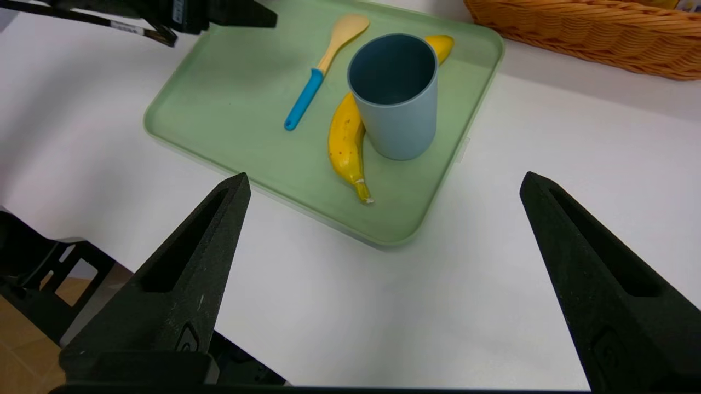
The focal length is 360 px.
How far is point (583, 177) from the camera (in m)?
0.32
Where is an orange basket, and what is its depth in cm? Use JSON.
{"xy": [641, 39], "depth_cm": 29.8}
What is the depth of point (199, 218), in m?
0.10
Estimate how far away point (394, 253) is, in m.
0.33
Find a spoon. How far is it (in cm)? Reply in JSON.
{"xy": [351, 25], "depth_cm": 43.0}
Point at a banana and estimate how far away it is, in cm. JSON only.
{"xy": [346, 130], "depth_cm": 34.9}
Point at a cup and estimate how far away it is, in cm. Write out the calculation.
Location: (392, 69)
Opposite edges: (390, 158), (394, 34)
Apparent size = √((394 − 390)² + (158 − 34)²) = 124 px
True size ≈ 11.3 cm
Distance = focal length × true size / apparent size = 360 × 11.3 / 124 = 32.8 cm
